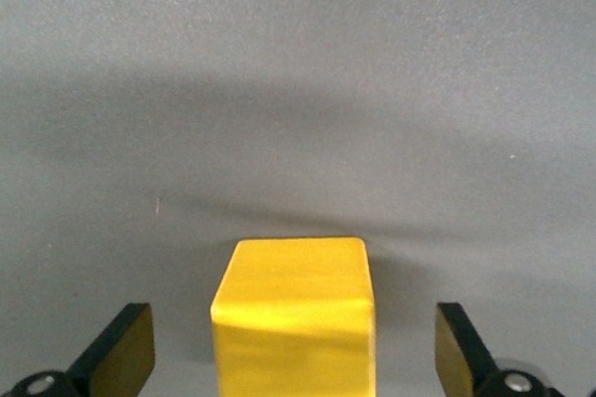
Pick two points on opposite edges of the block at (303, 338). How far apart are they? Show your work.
Real span ≈ 4.9 cm
Opposite edges: (214, 340), (375, 337)
Apparent span = √((375 − 214)² + (340 − 337)²) = 161 px
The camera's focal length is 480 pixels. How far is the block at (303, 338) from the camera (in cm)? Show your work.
Distance = focal length × real span ÷ apparent span = 480 × 4.9 ÷ 161 = 14.6 cm
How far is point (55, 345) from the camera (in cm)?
20.5
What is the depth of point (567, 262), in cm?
19.5
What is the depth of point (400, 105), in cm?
18.2
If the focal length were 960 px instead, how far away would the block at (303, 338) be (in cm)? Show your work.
Distance = focal length × real span ÷ apparent span = 960 × 4.9 ÷ 161 = 29.2 cm
